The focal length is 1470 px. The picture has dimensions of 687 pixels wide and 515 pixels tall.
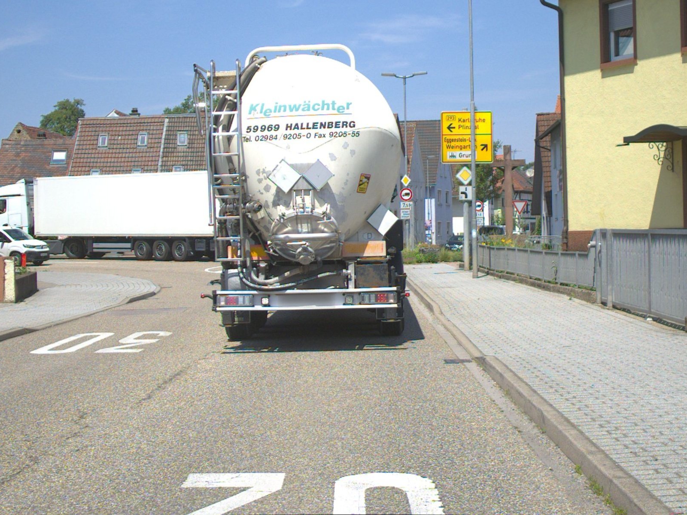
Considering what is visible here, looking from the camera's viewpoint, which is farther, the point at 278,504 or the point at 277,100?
the point at 277,100

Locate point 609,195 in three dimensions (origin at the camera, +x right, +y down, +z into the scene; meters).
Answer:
(5.99, -1.39, 33.21)

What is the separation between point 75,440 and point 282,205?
7.44m

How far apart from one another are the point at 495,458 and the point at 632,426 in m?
1.03

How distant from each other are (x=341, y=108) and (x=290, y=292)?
232 cm

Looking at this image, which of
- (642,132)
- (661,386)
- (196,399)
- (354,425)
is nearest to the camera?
(354,425)

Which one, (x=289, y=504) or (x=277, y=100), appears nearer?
(x=289, y=504)

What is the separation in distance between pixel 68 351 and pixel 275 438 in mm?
9115

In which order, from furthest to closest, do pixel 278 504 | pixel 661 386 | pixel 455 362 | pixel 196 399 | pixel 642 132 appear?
pixel 642 132
pixel 455 362
pixel 196 399
pixel 661 386
pixel 278 504

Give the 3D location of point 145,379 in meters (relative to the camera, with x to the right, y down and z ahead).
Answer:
(-2.09, 1.28, 15.50)

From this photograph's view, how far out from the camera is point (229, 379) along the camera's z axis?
15448 millimetres

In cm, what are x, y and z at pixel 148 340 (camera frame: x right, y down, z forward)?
(-279, 118, 2099)

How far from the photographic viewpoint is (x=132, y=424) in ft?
38.7

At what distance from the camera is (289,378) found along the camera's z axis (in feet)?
50.5

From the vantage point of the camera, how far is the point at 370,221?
18.4 m

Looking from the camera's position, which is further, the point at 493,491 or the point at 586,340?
the point at 586,340

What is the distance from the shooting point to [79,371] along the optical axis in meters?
16.6

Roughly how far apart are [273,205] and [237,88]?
184 cm

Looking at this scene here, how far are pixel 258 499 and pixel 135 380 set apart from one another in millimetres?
7406

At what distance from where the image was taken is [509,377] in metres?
14.2

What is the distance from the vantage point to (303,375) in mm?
15579

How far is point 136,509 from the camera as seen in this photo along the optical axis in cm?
810

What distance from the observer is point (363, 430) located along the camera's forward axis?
11171mm
